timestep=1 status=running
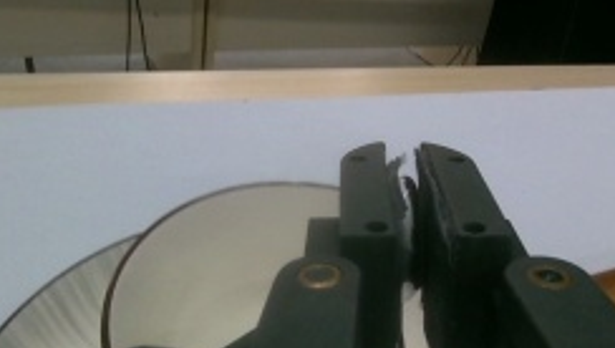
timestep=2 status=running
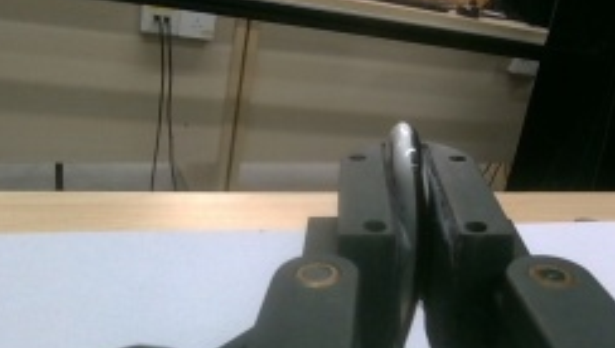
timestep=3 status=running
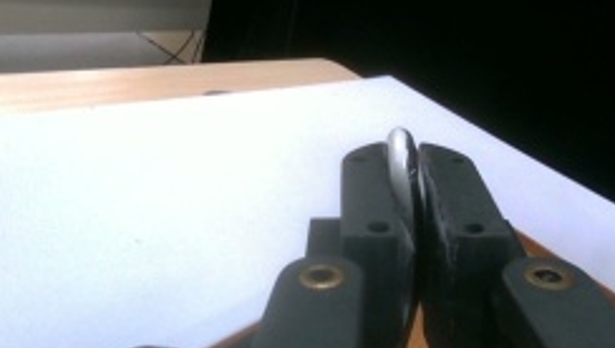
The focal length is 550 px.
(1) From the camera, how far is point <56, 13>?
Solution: Approximately 1451 mm
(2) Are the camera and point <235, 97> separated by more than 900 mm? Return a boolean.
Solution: False
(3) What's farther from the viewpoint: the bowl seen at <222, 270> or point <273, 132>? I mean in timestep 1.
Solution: Point <273, 132>
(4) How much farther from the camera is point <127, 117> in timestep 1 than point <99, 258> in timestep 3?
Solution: 78 mm
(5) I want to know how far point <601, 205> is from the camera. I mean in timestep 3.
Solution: Approximately 532 mm
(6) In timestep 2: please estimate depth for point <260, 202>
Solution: Approximately 444 mm
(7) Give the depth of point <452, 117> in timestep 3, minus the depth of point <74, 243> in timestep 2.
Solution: 306 mm
